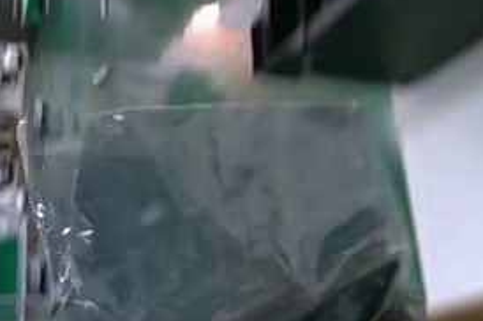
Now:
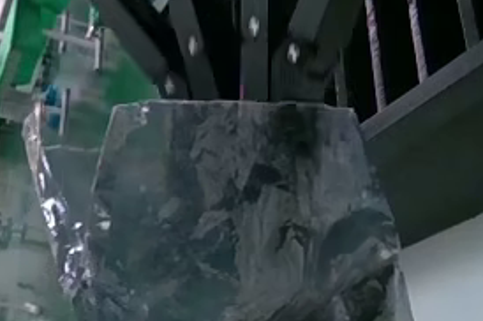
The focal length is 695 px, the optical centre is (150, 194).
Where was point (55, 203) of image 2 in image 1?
moved
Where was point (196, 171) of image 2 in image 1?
moved
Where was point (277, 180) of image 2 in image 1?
moved
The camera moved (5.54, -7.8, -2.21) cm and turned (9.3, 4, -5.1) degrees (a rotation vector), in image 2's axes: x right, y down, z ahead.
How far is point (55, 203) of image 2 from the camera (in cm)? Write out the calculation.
In image 1: it moved, so can't triangulate
Estimated depth ≈ 19.8 cm
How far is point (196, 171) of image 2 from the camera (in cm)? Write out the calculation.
In image 1: it moved, so can't triangulate
Estimated depth ≈ 19.9 cm
